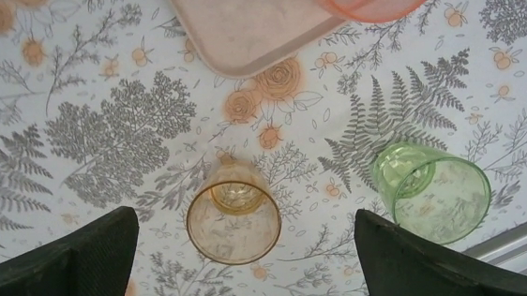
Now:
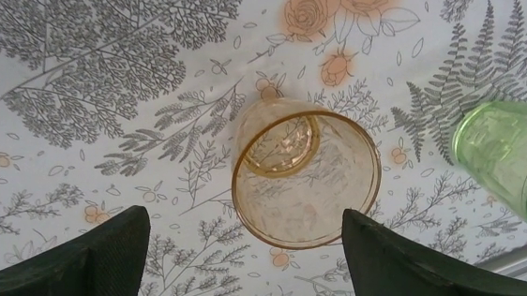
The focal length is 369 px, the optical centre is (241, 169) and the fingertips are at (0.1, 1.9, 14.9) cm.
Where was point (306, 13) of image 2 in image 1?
[240, 105]
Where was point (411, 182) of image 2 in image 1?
[348, 208]
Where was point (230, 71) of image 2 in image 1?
[197, 148]
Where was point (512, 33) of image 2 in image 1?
[398, 94]
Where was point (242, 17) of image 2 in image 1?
[198, 114]
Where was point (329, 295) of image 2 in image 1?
out of view
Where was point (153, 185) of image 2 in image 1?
[161, 227]
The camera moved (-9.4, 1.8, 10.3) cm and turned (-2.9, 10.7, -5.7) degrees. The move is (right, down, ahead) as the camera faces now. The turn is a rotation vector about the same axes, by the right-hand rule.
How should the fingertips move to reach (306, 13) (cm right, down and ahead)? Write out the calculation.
Match in image 1: (240, 105)
Lens distortion: small
Without the rotation = (240, 105) rotated by (2.9, -10.7, 5.7) degrees = (178, 81)
Shift in x = 178 - 306 = -128 px
Pixels from centre = 178 - 241 = -63 px
Depth = (focal length * move right - pixels from centre * move ahead) / shift = (369 * (-9.4) - (-63) * 10.3) / (-128) = (-3468.6 - (-648.9)) / (-128) = -2819.7 / (-128) = 22.0 cm
Right of the camera = (x - centre x) * depth / focal length = (306 - 241) * 22.0 / 369 = 3.9 cm
Down from the camera = (y - centre y) * depth / focal length = (13 - 169) * 22.0 / 369 = -9.3 cm
From the fingertips = (right, down, depth) - fingertips = (3.9, -9.3, 22.0) - (0.1, 1.9, 14.9) = (3.8, -11.2, 7.1) cm
Between the fingers? no
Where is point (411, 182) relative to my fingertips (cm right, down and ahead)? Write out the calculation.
Match in image 1: (348, 208)
Lens distortion: small
Without the rotation = (348, 208) rotated by (2.9, -10.7, 5.7) degrees = (273, 195)
Shift in x = 273 - 411 = -138 px
Pixels from centre = 273 - 241 = 32 px
Depth = (focal length * move right - pixels from centre * move ahead) / shift = (369 * (-9.4) - 32 * 10.3) / (-138) = (-3468.6 - 329.6) / (-138) = -3798.2 / (-138) = 27.5 cm
Right of the camera = (x - centre x) * depth / focal length = (411 - 241) * 27.5 / 369 = 12.7 cm
Down from the camera = (y - centre y) * depth / focal length = (182 - 169) * 27.5 / 369 = 1.0 cm
From the fingertips = (right, down, depth) - fingertips = (12.7, 1.0, 27.5) - (0.1, 1.9, 14.9) = (12.6, -0.9, 12.6) cm
Between the fingers? no
